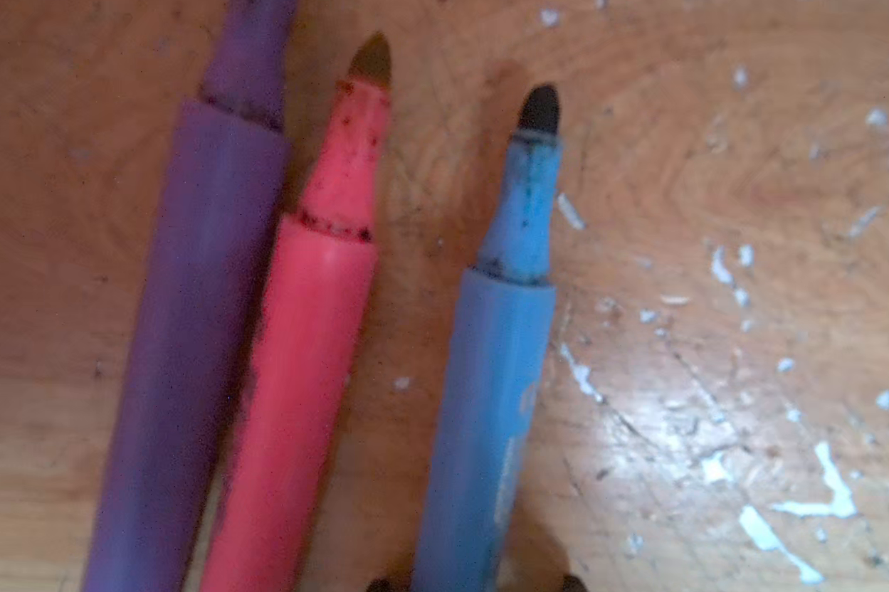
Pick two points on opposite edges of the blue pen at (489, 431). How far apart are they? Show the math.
True size ≈ 1.4 cm
Opposite edges: (437, 423), (525, 438)
Size in pixels = √((525 - 437)² + (438 - 423)²) = 89 px
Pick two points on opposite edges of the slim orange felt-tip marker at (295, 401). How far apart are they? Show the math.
True size ≈ 1.4 cm
Opposite edges: (245, 389), (337, 412)
Size in pixels = √((337 - 245)² + (412 - 389)²) = 95 px
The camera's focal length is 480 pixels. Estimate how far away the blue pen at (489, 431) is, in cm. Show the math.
Distance = focal length · true size / size in pixels = 480 · 1.4 / 89 = 7.6 cm
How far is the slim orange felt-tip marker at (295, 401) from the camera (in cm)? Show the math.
Distance = focal length · true size / size in pixels = 480 · 1.4 / 95 = 7.1 cm
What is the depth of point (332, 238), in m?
0.07
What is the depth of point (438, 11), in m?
0.07
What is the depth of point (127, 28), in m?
0.07
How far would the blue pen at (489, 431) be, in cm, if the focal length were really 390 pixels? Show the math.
Distance = focal length · true size / size in pixels = 390 · 1.4 / 89 = 6.1 cm
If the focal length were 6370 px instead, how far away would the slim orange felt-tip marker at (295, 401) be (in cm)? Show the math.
Distance = focal length · true size / size in pixels = 6370 · 1.4 / 95 = 93.9 cm
